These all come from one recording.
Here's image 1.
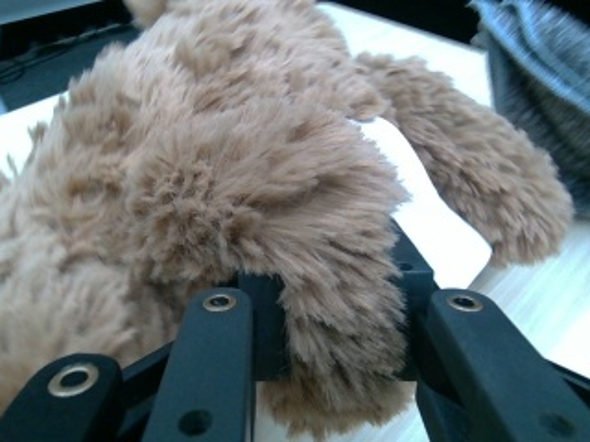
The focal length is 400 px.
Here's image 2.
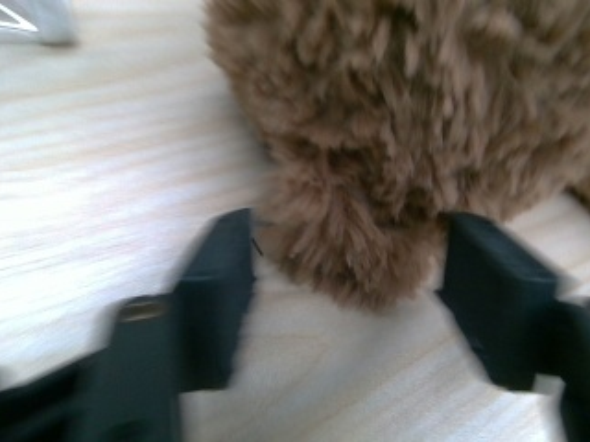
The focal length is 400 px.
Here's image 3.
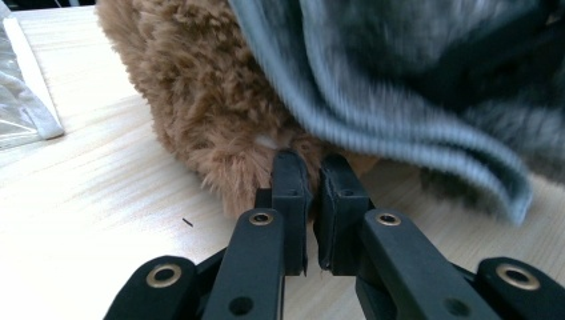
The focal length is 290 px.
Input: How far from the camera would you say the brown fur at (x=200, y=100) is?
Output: The distance from the camera to the brown fur at (x=200, y=100) is 101 mm.
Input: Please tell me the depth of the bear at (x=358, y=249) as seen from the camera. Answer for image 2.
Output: The bear at (x=358, y=249) has a depth from the camera of 92 mm.
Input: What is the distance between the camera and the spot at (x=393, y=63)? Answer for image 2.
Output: Along the camera's viewing axis, the spot at (x=393, y=63) is 72 mm out.
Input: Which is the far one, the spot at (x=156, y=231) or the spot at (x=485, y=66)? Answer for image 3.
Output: Ranking the spot at (x=156, y=231) and the spot at (x=485, y=66) by depth, the farther comes out as the spot at (x=156, y=231).
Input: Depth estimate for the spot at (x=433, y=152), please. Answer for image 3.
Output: The camera is separated from the spot at (x=433, y=152) by 78 mm.
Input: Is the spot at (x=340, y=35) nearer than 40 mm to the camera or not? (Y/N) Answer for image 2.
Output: N.
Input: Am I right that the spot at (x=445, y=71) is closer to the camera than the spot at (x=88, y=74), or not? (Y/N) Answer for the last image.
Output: Y.
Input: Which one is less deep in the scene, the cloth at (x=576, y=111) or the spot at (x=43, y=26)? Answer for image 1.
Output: Out of the cloth at (x=576, y=111) and the spot at (x=43, y=26), closest to the camera is the cloth at (x=576, y=111).
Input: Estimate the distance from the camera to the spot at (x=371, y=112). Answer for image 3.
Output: Looking through the camera, the spot at (x=371, y=112) is about 76 mm away.
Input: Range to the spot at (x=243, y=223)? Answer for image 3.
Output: In camera coordinates, the spot at (x=243, y=223) has a depth of 69 mm.
